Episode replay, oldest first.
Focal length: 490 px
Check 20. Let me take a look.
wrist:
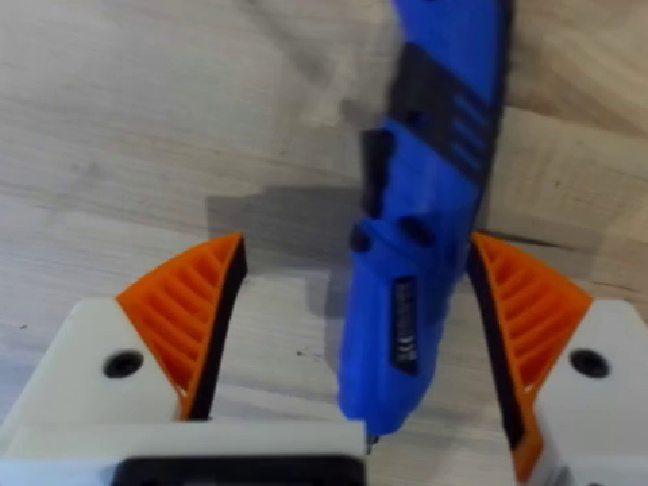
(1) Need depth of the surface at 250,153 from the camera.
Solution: About 221 mm
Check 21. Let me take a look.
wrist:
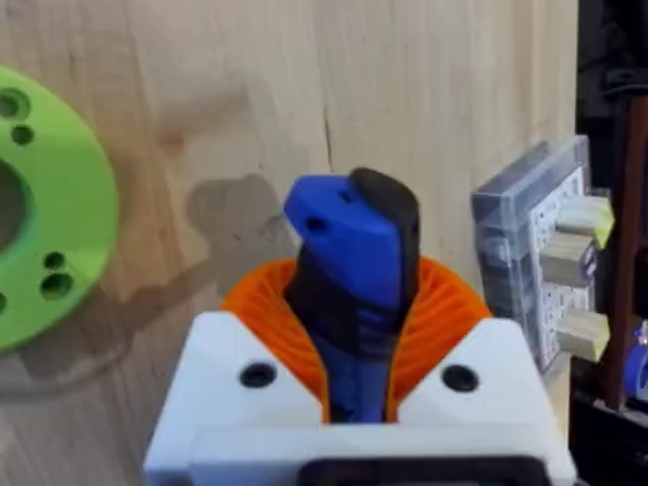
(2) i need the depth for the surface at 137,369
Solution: About 206 mm
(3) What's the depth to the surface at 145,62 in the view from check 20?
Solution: About 209 mm
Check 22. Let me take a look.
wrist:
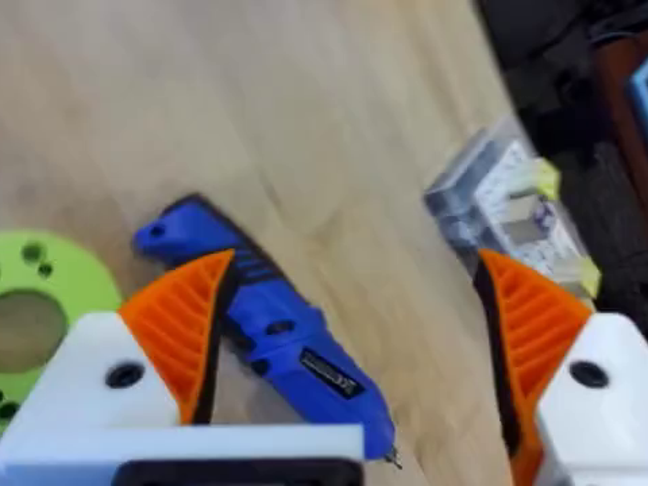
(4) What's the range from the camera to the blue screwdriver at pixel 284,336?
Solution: About 274 mm
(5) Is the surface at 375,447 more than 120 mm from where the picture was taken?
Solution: Yes
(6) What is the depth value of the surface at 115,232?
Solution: About 269 mm
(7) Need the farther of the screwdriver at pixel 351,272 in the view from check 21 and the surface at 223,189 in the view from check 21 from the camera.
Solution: The surface at 223,189 in the view from check 21
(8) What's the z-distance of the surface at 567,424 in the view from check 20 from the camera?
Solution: About 91 mm
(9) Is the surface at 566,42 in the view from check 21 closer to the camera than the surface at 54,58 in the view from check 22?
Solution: No
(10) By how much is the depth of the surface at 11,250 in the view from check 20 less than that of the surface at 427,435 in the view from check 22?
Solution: 130 mm
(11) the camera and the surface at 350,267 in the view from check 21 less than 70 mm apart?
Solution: No
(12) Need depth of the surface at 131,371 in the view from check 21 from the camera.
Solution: About 205 mm
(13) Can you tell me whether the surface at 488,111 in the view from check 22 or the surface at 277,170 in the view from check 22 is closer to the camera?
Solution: The surface at 277,170 in the view from check 22
